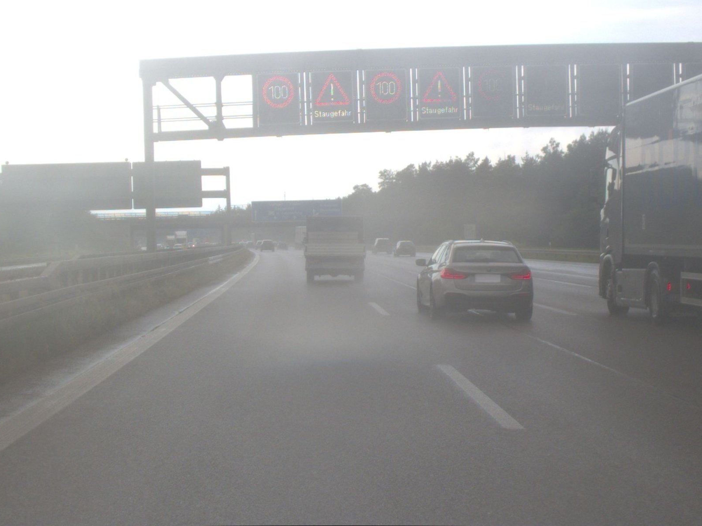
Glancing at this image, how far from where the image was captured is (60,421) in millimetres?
12068

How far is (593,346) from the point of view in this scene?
83.6 ft

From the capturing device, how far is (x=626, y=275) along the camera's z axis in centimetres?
2471

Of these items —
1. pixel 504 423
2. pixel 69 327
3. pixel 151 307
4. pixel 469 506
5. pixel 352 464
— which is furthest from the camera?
pixel 151 307

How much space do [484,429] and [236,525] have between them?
4.50m

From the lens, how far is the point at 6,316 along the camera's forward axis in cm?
1693

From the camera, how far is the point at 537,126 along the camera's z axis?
5356 cm

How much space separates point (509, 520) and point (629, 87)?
47.1 meters

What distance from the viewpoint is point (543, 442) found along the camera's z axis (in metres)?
11.1

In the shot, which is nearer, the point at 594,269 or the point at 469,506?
the point at 469,506

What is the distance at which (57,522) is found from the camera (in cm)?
790

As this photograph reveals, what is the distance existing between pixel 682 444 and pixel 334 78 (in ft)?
141

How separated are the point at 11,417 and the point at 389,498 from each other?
4.82 meters

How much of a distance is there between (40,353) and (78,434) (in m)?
6.38

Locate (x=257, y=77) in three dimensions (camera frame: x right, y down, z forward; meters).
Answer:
(-3.30, -6.52, 53.07)

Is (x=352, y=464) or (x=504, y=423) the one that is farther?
(x=504, y=423)

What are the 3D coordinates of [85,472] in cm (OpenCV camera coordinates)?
(-169, 133, 957)

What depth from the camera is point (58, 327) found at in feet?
65.2

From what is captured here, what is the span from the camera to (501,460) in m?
10.2

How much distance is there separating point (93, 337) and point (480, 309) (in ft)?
23.6

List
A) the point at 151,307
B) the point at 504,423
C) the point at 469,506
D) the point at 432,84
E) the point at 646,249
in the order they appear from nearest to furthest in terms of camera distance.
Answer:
the point at 469,506
the point at 504,423
the point at 646,249
the point at 151,307
the point at 432,84

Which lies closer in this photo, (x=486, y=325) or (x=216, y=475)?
(x=216, y=475)

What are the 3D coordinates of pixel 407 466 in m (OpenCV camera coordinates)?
(0.37, 1.32, 9.83)
